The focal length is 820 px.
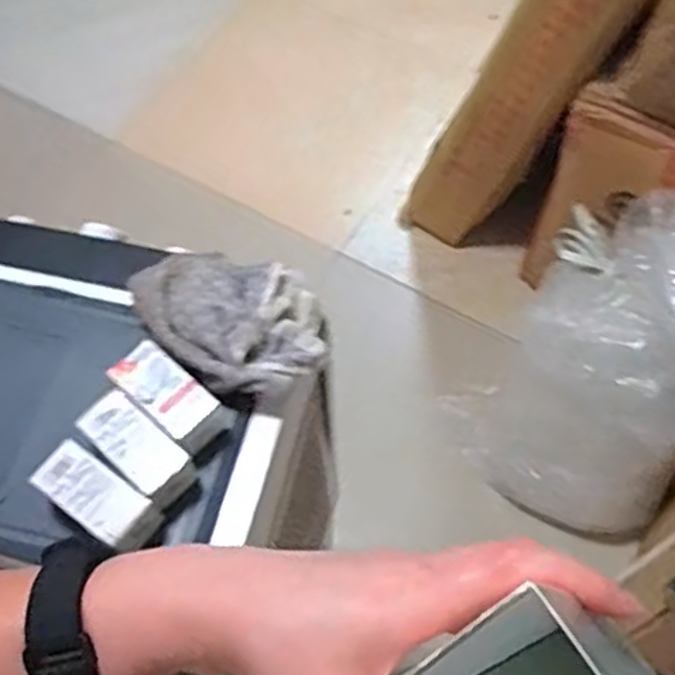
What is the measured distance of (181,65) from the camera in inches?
77.29

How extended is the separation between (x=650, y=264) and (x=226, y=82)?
110.5cm

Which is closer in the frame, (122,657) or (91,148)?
(122,657)

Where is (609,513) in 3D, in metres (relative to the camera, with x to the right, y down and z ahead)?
(0.439, 0.285, 1.319)

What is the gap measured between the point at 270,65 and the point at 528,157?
2.431 feet

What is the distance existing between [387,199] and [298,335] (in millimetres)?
1143

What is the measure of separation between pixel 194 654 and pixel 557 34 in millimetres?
1126

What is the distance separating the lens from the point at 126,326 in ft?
2.081

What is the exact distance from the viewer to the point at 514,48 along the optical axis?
1.277 m

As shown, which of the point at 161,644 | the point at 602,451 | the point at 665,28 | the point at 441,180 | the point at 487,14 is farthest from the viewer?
the point at 487,14

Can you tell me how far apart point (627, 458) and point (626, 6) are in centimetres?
63.5

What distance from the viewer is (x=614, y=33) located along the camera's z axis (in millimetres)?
1177

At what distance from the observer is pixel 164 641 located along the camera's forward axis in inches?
11.66

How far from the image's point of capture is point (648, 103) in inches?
47.55

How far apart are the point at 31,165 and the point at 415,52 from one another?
0.911 metres

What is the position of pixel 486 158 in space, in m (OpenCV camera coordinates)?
(0.259, -0.309, 1.451)

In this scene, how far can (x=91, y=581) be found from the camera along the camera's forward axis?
12.15 inches

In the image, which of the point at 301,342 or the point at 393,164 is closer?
the point at 301,342

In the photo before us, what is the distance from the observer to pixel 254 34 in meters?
1.941

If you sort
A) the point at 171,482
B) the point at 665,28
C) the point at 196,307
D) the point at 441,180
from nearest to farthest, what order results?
the point at 171,482 < the point at 196,307 < the point at 665,28 < the point at 441,180

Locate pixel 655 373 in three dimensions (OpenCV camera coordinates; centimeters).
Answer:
(42.6, 4.9, 110.3)

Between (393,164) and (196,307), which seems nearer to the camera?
(196,307)

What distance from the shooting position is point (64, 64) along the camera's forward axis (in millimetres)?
1967
